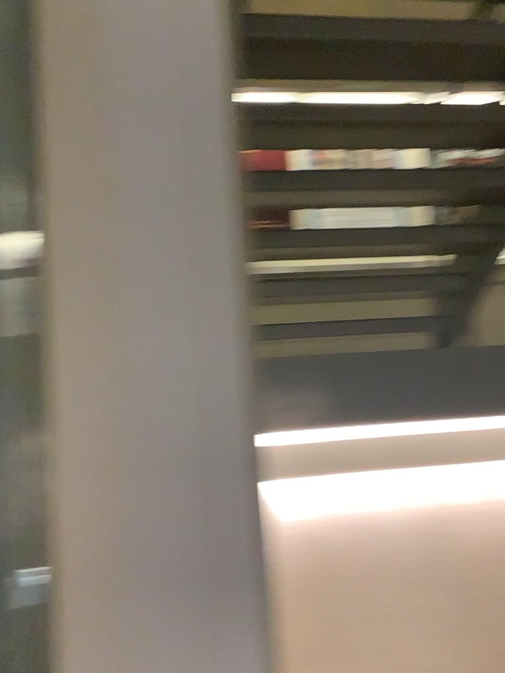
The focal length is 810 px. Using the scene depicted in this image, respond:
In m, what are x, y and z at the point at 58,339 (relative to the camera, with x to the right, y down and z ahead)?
(-0.33, 0.00, 1.41)

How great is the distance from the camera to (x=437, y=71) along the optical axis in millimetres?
2848

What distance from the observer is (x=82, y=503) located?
142cm

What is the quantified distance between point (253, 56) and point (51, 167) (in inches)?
56.6

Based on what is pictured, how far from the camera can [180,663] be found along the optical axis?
1434mm

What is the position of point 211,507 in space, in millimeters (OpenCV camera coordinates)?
(-71, 296, 1442)

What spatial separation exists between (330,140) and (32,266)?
186 cm

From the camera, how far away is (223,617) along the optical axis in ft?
4.71

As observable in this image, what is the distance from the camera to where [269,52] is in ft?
8.62

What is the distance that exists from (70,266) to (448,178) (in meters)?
2.12

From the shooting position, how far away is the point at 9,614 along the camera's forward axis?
1328 mm

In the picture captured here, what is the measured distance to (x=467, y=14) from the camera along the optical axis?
2613 millimetres

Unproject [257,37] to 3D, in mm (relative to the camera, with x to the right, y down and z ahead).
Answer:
(16, -957, 2549)

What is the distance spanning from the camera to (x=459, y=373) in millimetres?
4045

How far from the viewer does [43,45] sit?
138 centimetres
